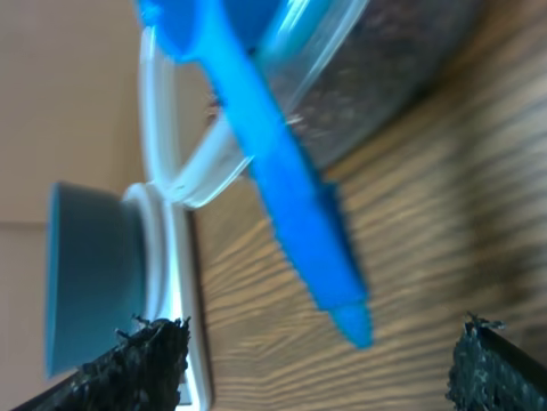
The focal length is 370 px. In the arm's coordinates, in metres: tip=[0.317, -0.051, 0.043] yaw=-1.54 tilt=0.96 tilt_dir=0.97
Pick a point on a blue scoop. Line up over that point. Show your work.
Blue scoop: at (329, 275)
Where the gripper would land: (445, 310)
Offset right in the image ≈ 0.013 m, ignoring height (the point only appears left of the landing spot because of the viewpoint)
Offset up in the image ≈ 0.018 m
Image right, in the arm's axes = (cos(yaw), sin(yaw)) = (cos(-1.54), sin(-1.54)) = (0.031, -1.000)
Image up, in the arm's axes = (-sin(yaw), cos(yaw)) = (1.000, 0.031)
Move = offset right × image right + offset up × image up = 0.013 × (0.031, -1.000) + 0.018 × (1.000, 0.031) = (0.018, -0.012) m
Goal = tip + move = (0.317, -0.051) + (0.018, -0.012) = (0.335, -0.063) m
Length of the move = √(0.018² + (-0.012)²) = 0.022 m
Lined up before moving (within 0.02 m)? 0.022 ≥ 0.02, so no
